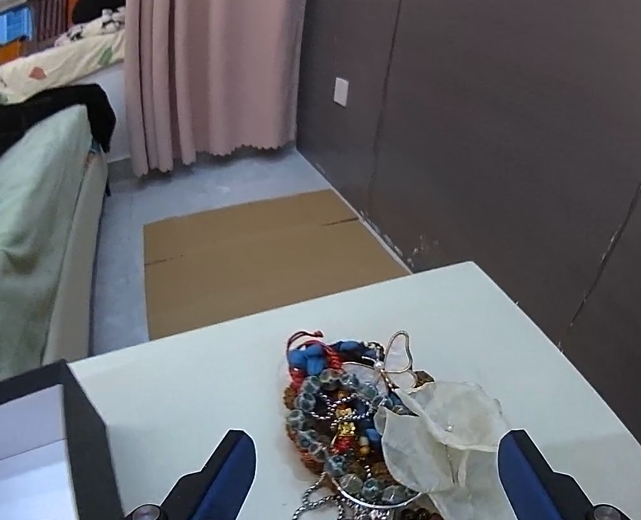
viewer distance to the spot at <159, 396> ... 21cm
the spot at <107, 187> range from camera ... 141cm
the spot at <93, 494> depth ... 12cm
the spot at <586, 131> depth from viewpoint ... 49cm
viewer distance to the spot at <49, 424> ... 16cm
